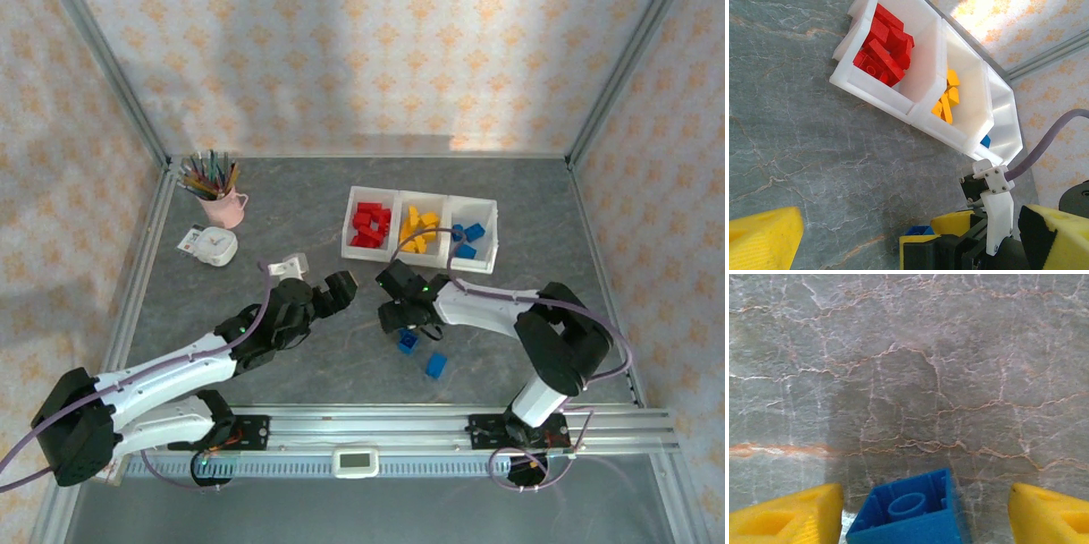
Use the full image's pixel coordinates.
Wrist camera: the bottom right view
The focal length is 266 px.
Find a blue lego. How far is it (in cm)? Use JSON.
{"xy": [906, 524], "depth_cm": 7.2}
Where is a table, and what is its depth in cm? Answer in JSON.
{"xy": [923, 338], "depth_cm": 9.8}
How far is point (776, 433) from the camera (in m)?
0.106
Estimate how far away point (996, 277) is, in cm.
9.5
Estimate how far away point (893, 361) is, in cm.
10.0
